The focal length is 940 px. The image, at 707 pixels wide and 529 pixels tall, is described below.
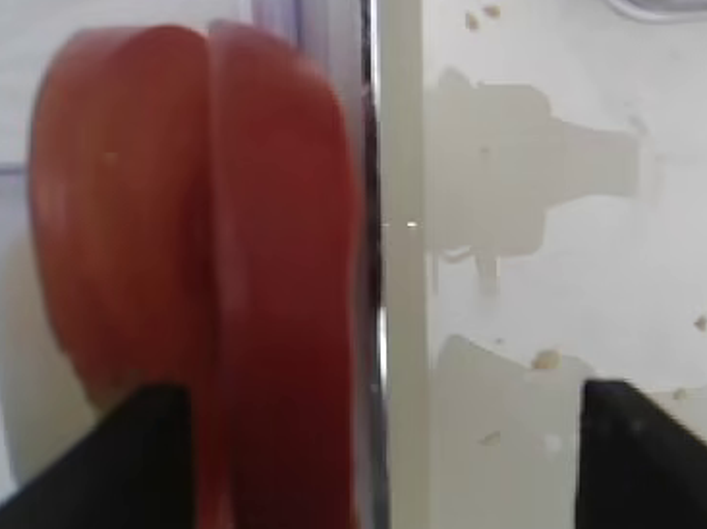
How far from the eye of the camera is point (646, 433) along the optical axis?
0.10 m

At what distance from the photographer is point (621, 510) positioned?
0.338 ft

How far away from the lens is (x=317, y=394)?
11.0 cm

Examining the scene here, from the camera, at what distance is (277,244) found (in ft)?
0.35

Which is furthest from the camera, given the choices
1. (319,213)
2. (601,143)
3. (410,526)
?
(410,526)

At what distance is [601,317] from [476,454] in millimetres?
38

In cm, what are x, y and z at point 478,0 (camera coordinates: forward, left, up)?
(16.4, -2.2, 4.6)

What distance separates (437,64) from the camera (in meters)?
0.17

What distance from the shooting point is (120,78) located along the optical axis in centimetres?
11.7

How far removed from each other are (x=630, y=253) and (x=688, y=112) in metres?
0.03

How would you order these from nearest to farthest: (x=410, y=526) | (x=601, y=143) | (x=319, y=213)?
(x=319, y=213) → (x=601, y=143) → (x=410, y=526)

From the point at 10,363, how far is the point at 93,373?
0.01 meters

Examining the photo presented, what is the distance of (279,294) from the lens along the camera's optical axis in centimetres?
10.6

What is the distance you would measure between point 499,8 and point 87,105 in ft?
0.27

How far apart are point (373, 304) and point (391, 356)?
0.01m

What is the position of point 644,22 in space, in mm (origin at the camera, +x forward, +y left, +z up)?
(159, -50, 41)

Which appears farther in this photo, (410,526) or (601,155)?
(410,526)

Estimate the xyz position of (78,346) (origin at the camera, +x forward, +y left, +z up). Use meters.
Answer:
(0.116, 0.033, -0.010)

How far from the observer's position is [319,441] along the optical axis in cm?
11.2

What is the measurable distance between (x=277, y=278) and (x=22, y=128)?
9.0 cm

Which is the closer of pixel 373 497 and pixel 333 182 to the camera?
pixel 333 182

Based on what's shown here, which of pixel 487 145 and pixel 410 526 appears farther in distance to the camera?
pixel 410 526

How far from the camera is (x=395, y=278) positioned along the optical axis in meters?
0.18
